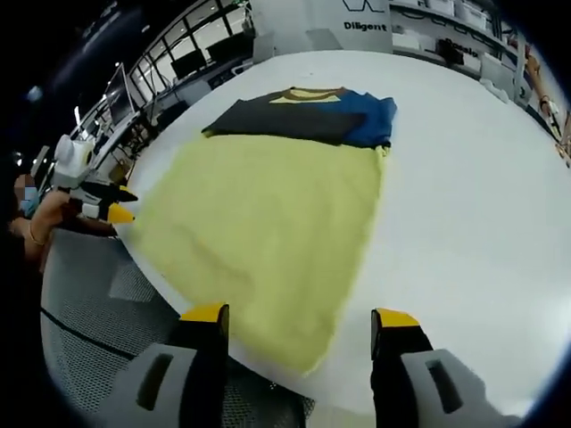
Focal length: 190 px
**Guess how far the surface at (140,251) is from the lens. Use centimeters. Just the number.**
21.2

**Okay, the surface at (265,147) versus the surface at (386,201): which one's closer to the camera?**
surface at (386,201)

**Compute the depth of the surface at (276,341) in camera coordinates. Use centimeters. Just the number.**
12.6

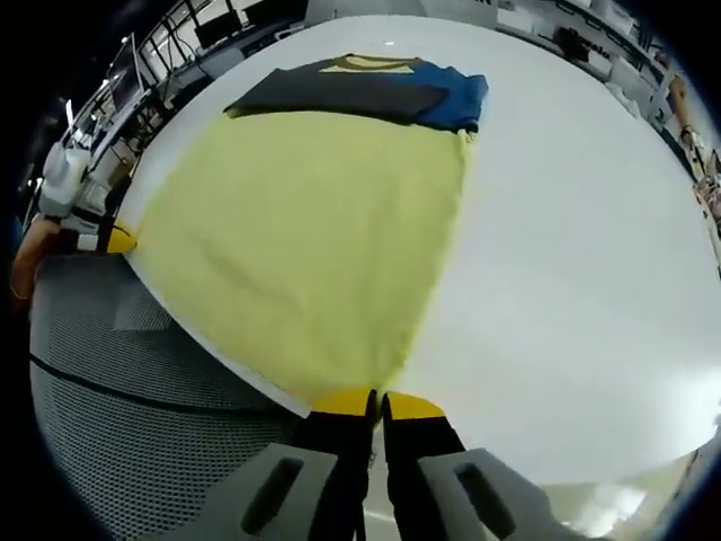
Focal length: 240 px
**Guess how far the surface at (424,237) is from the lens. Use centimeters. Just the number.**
15.2

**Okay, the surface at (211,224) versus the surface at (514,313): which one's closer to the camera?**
surface at (514,313)

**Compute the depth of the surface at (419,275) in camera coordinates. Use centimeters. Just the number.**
14.5

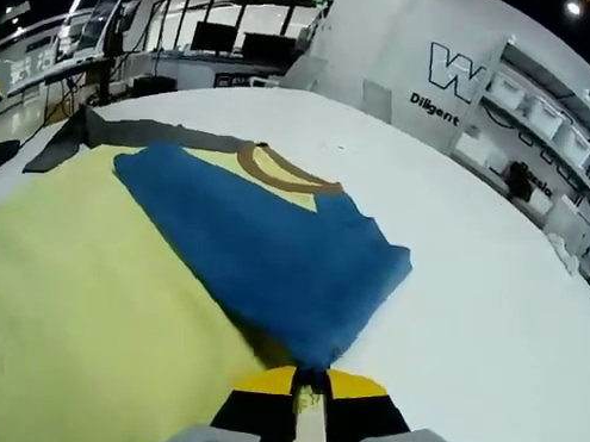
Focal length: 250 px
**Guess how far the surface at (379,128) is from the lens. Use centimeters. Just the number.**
74.2

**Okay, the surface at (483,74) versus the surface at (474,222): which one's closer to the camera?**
surface at (474,222)

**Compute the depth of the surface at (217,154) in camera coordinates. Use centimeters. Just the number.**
29.1

